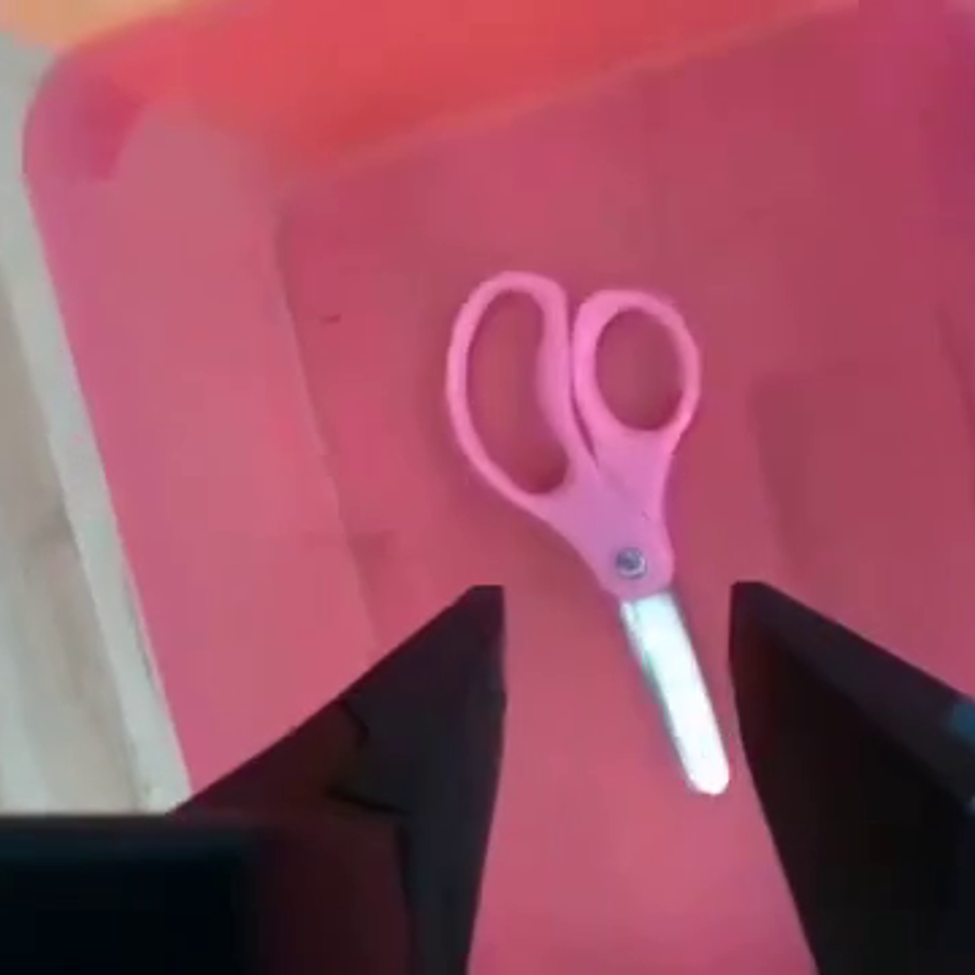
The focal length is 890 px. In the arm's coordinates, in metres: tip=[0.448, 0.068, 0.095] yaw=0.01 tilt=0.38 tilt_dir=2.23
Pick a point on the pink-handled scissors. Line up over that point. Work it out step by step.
Pink-handled scissors: at (599, 510)
Going straight down, the gripper lands at: (696, 540)
Offset right in the image ≈ -0.021 m
Offset up in the image ≈ 0.007 m
Image right, in the arm's axes = (cos(yaw), sin(yaw)) = (cos(0.01), sin(0.01)) = (1.000, 0.010)
Image up, in the arm's axes = (-sin(yaw), cos(yaw)) = (-0.010, 1.000)
Move = offset right * image right + offset up * image up = -0.021 * (1.000, 0.010) + 0.007 * (-0.010, 1.000) = (-0.021, 0.007) m
Goal = tip + move = (0.448, 0.068) + (-0.021, 0.007) = (0.427, 0.075) m
Distance to move = sqrt((-0.021)^2 + 0.007^2) = 0.022 m
Lined up before the move (within 0.02 m)? 0.022 >= 0.02, so no
